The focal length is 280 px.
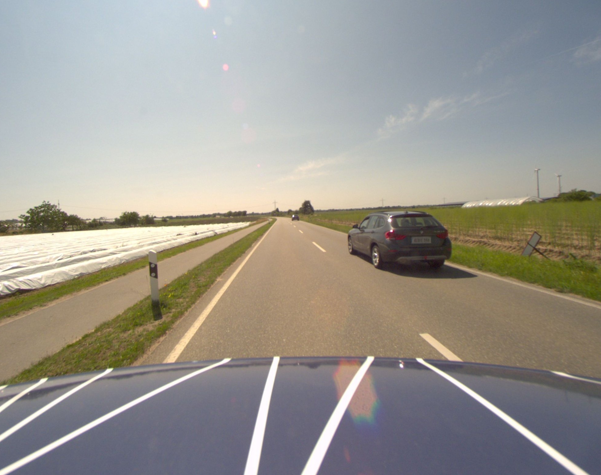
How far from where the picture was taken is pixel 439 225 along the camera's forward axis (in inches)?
216

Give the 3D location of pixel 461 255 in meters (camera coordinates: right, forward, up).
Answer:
(2.70, 5.03, -0.29)

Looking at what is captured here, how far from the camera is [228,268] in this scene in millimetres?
8788

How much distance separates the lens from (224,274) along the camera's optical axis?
799 centimetres

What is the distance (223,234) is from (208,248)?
13650mm

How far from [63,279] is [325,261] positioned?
995cm

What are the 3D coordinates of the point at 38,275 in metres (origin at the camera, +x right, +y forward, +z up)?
(-10.97, 10.81, -1.60)

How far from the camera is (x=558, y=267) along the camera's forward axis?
28.0ft

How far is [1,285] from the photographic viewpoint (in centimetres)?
933

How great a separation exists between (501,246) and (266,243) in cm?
1278

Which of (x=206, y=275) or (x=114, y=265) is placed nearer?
(x=206, y=275)

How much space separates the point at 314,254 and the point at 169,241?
56.7ft

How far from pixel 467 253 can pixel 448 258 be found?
31 cm

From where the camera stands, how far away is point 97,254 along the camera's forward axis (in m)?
14.8

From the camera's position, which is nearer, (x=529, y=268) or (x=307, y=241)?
(x=529, y=268)

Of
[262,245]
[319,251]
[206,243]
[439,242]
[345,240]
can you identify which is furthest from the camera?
[206,243]

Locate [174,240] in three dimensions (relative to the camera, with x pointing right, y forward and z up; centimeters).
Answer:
(-1184, 2496, -22)

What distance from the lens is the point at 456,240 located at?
5385mm

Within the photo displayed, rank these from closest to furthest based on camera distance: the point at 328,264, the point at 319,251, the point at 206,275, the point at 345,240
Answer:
the point at 206,275
the point at 328,264
the point at 319,251
the point at 345,240

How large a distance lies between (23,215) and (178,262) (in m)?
87.4

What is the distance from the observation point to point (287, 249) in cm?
1349

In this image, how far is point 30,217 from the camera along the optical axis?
219ft

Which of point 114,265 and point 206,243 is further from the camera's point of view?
point 206,243
